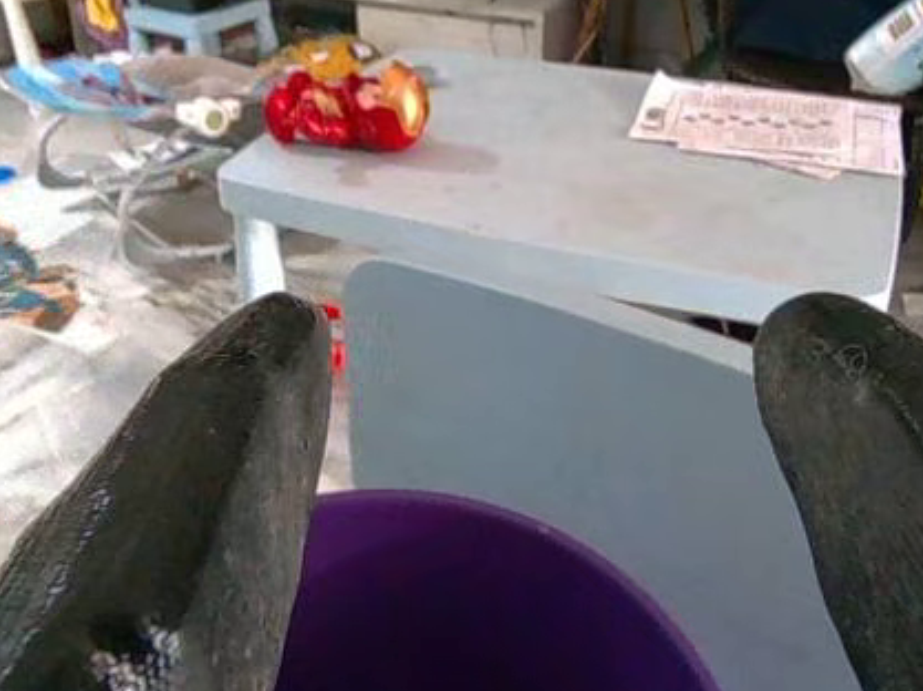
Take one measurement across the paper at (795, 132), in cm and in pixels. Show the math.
Real span: about 31.2 cm
Edge pixels: (639, 111), (902, 147)
Apparent span = sqrt((902 - 639)^2 + (147 - 111)^2) = 265 px
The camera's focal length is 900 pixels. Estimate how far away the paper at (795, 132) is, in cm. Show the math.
Depth = focal length * real span / apparent span = 900 * 31.2 / 265 = 106.0 cm
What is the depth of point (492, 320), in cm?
48.7
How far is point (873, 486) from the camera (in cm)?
7.6
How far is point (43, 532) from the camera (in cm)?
6.1
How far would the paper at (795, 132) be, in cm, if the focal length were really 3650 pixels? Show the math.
Depth = focal length * real span / apparent span = 3650 * 31.2 / 265 = 429.7 cm
